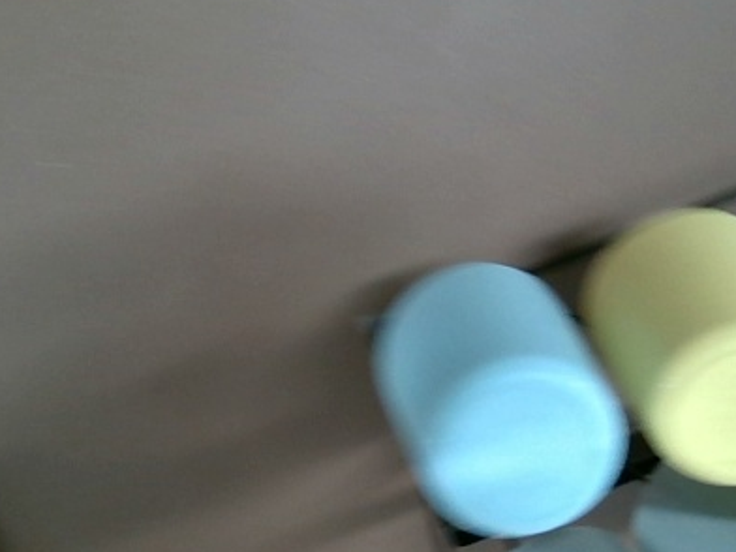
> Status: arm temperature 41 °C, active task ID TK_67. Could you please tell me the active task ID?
The active task ID is TK_67.
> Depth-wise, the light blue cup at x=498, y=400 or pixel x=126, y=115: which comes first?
light blue cup at x=498, y=400
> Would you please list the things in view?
Upside-down cups, a dark holder or rack, a plain greyish-brown surface
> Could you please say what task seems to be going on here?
The task seems to involve handling cups that are standing upside down, though no action is clearly visible.
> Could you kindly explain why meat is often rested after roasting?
Resting lets the juices settle back through the meat, so less is lost when it is carved.
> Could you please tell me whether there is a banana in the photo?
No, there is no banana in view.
